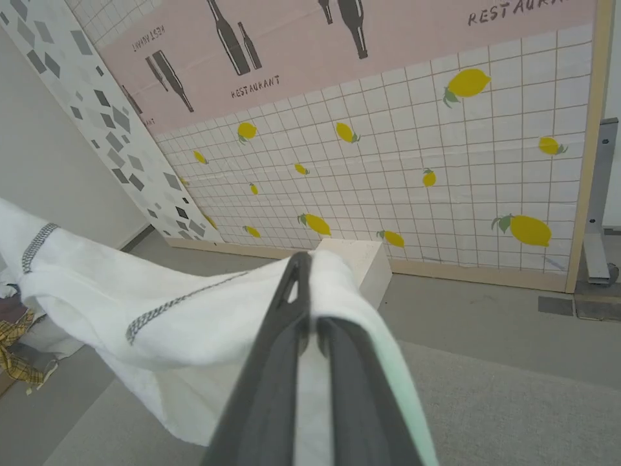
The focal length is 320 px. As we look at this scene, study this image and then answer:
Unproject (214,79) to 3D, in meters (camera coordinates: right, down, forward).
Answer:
(-0.267, -0.427, 0.869)

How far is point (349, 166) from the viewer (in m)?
0.854

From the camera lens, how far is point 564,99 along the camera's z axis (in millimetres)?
542

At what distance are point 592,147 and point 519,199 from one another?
0.524 ft

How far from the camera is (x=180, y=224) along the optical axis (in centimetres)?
156.5

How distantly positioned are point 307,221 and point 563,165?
692mm

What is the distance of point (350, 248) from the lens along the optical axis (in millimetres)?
1008

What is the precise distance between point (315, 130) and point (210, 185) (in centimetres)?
56.6

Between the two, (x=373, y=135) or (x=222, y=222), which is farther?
(x=222, y=222)

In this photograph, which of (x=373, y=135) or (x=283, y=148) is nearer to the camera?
(x=373, y=135)

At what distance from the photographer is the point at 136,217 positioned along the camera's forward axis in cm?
205.4

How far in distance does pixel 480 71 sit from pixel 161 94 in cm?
91.6

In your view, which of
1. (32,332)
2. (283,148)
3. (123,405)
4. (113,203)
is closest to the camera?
(123,405)

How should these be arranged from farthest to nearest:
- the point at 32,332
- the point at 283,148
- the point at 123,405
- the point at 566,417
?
the point at 32,332 → the point at 283,148 → the point at 123,405 → the point at 566,417

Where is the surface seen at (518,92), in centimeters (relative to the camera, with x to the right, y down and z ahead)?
(37.1, -25.0, 56.8)

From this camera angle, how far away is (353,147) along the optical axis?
0.809 metres

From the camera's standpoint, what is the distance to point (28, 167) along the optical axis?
5.177 ft

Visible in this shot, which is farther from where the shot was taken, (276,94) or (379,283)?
(379,283)

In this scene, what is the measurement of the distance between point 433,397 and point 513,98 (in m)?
0.530

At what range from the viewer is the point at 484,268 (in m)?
0.865

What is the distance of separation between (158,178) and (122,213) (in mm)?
836

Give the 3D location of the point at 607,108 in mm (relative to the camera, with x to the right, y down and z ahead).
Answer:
(620, -261, 656)

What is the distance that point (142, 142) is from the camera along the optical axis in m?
1.237
